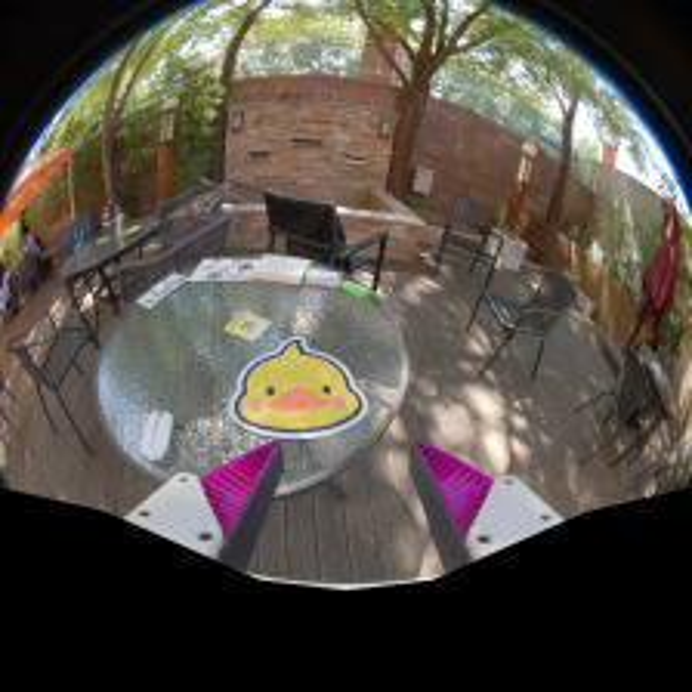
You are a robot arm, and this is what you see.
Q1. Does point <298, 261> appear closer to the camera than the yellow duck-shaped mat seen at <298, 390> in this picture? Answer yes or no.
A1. No

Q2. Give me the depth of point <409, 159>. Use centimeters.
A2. Roughly 344.5 centimeters from the viewpoint.

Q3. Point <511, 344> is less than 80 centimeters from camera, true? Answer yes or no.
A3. No

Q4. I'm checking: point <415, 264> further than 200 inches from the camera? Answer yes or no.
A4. No

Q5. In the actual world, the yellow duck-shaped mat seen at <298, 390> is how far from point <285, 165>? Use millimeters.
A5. It's about 4179 millimeters.

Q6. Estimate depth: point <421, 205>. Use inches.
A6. I'd say 164.4 inches.

